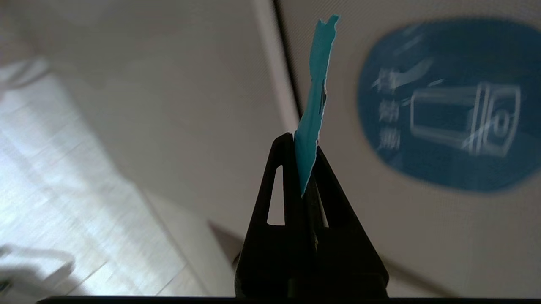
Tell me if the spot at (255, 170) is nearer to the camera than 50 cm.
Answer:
Yes
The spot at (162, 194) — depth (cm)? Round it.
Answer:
51 cm
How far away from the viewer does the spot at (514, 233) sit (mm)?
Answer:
150 mm
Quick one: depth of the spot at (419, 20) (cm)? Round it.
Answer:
12 cm
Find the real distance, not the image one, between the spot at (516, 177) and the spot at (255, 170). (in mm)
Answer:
188 mm
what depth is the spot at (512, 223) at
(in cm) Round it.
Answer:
15 cm
